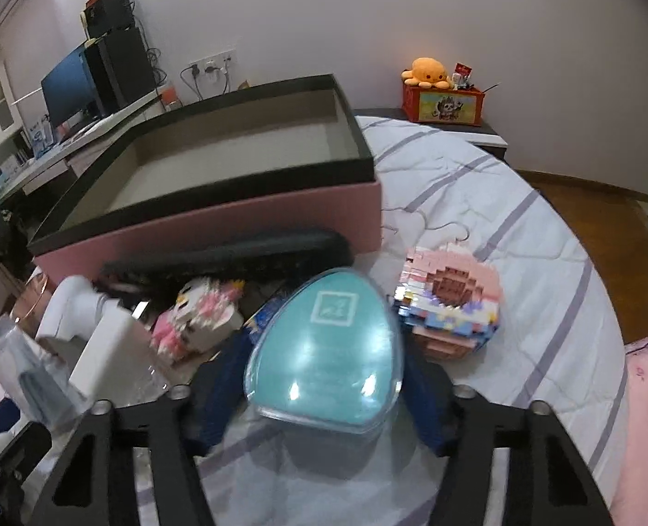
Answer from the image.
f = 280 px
The distance of the pink box at x=233, y=223 from point x=223, y=92 is about 1.325 m.
The pink box at x=233, y=223 sits 0.139 m from the camera.
The distance from the camera to the block model at x=447, y=308 is 0.110 m.
Point x=223, y=92 is farther from the camera than point x=335, y=267 by 0.980 m.
Weighing point x=309, y=115 against the teal egg-shaped case at x=327, y=349 for camera distance, the nearer is the teal egg-shaped case at x=327, y=349.
The real-world distance between the block model at x=447, y=308 and the teal egg-shaped case at x=327, y=349 is approximately 0.053 m.
Going straight from point x=335, y=267 to point x=212, y=377 covers 0.075 m.
Going straight from point x=460, y=246 to point x=309, y=115 covers 0.245 m.
